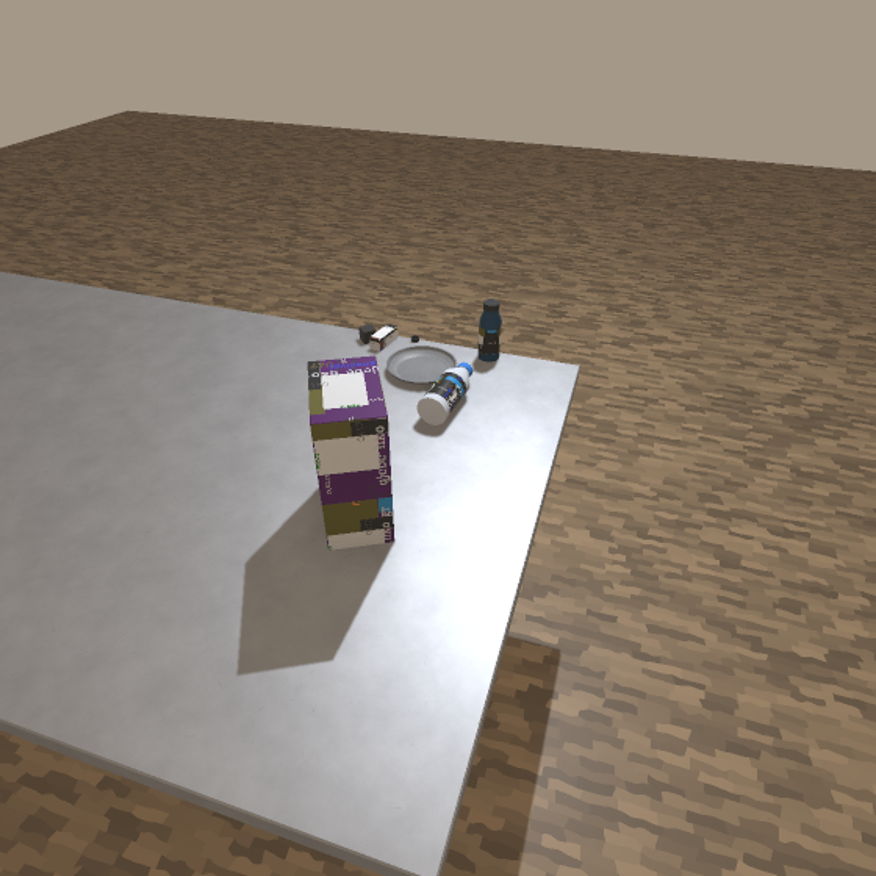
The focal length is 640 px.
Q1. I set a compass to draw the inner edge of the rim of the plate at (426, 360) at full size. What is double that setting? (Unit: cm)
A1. 13 cm

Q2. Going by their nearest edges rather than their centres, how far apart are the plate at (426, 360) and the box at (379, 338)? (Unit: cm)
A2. 4 cm

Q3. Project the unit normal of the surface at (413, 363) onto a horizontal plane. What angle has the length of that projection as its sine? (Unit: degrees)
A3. 2 degrees

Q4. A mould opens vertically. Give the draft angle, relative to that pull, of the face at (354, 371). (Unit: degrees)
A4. 90 degrees

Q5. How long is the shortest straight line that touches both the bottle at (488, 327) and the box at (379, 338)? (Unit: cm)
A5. 18 cm

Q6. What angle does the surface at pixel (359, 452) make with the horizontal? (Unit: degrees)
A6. 90 degrees

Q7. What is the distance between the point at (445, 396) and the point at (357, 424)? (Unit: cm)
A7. 34 cm

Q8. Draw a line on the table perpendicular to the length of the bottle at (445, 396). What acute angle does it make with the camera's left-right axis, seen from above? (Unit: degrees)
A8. 24 degrees

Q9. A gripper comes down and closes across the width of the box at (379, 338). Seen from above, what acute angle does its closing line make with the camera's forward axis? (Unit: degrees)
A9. 61 degrees

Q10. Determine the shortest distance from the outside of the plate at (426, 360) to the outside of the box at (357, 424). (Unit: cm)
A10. 24 cm

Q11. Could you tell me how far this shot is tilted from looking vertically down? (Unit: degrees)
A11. 52 degrees

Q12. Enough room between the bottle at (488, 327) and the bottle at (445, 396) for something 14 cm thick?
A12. no

